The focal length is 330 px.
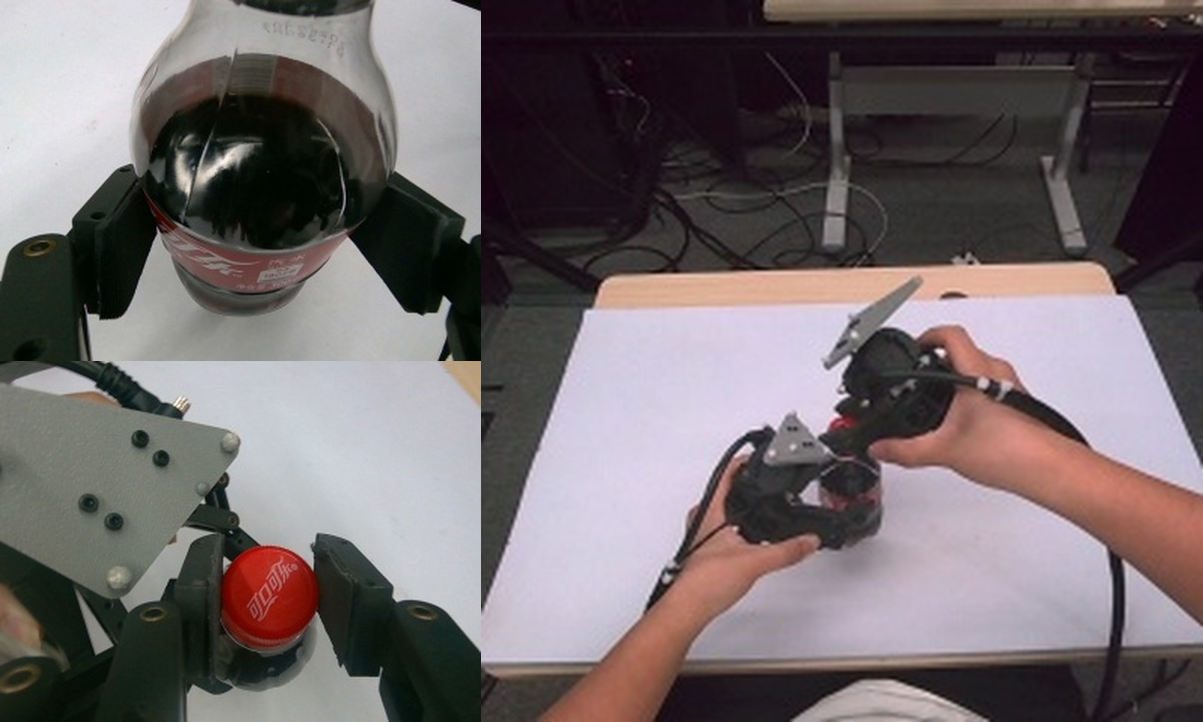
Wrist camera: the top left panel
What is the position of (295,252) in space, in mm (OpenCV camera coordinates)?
(12, 16, 75)

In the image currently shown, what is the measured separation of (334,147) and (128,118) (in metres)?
0.219

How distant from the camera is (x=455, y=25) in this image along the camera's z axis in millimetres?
344

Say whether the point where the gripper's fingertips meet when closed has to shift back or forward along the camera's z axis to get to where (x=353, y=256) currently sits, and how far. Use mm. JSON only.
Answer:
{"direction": "forward", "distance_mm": 103}

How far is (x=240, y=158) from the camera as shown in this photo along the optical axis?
6.9cm

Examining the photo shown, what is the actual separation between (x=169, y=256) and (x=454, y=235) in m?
0.163

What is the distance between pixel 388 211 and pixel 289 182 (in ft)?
0.127

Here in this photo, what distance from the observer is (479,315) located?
6.7 cm

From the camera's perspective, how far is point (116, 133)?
0.813ft

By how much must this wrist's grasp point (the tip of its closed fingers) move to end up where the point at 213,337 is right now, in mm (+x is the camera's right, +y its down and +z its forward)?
(-21, 87, 71)

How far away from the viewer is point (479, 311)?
0.217ft

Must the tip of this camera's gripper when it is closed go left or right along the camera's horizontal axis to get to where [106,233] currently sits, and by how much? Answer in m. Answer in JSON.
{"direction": "left", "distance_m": 0.035}

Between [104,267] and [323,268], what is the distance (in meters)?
0.165

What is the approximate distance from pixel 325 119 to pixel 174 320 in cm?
15.9

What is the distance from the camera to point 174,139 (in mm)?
72

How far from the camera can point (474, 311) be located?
6.8 centimetres

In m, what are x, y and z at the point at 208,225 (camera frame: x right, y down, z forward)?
(-0.007, 0.010, 0.071)

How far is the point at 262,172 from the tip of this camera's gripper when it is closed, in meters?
0.043

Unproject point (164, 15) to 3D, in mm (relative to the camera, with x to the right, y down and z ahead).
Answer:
(-77, -167, 326)

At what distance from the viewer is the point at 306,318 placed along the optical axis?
0.634 feet

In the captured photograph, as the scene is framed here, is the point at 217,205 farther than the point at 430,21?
No

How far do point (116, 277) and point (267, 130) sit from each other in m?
0.048

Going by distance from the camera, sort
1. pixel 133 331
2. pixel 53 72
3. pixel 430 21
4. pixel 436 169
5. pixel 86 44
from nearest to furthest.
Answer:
pixel 133 331, pixel 436 169, pixel 53 72, pixel 86 44, pixel 430 21

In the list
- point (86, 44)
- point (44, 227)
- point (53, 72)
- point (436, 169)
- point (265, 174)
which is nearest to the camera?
point (265, 174)

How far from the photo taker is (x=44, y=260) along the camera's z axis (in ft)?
0.207

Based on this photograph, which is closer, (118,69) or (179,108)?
(179,108)

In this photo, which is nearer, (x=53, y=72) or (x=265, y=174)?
(x=265, y=174)
